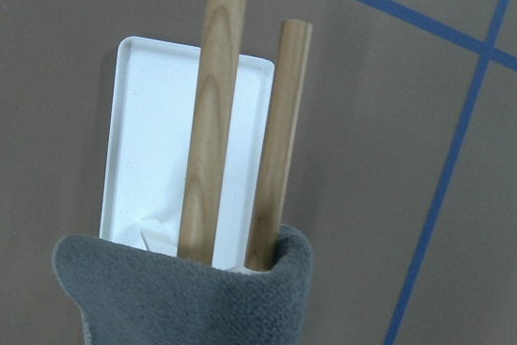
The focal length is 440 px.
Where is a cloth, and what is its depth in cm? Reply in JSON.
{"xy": [185, 335], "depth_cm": 13.0}
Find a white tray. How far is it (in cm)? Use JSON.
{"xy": [156, 71], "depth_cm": 28.7}
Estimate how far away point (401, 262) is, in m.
0.359
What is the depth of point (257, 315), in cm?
12.5
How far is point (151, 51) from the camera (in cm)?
28.4
